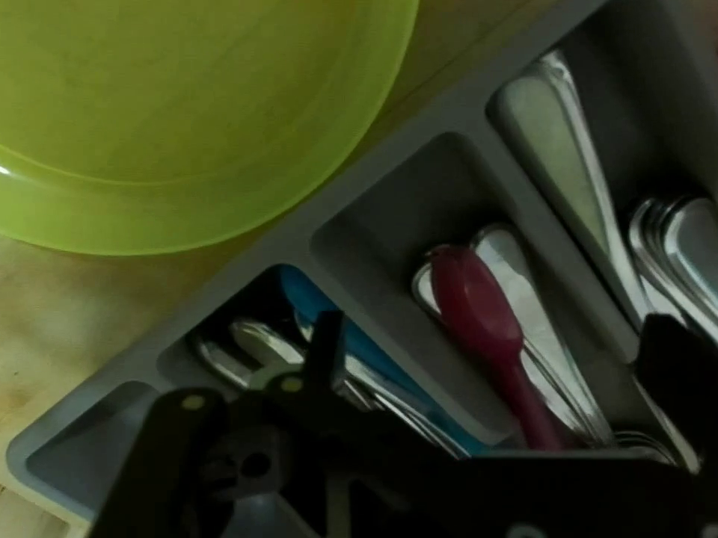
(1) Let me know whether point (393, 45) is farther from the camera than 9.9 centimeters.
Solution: yes
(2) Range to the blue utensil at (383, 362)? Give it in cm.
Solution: 18.7 centimeters.
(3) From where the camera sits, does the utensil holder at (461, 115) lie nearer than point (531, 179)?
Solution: yes
